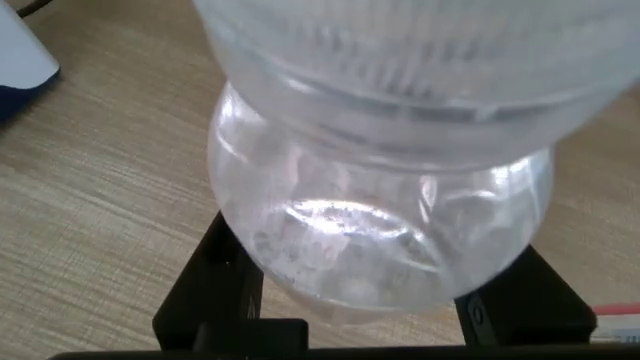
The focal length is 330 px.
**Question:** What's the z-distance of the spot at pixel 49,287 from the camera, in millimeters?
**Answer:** 176 mm.

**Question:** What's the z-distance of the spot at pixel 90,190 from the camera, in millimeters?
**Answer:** 202 mm.

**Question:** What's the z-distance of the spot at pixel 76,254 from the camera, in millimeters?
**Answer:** 186 mm.

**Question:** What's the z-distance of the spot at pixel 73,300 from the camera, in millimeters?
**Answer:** 176 mm.

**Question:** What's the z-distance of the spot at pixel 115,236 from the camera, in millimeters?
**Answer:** 194 mm.

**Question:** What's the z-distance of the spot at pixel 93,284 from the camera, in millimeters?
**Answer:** 181 mm.

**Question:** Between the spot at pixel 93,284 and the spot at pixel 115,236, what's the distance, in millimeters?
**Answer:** 28 mm.

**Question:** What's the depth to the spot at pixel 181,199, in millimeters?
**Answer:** 210 mm.

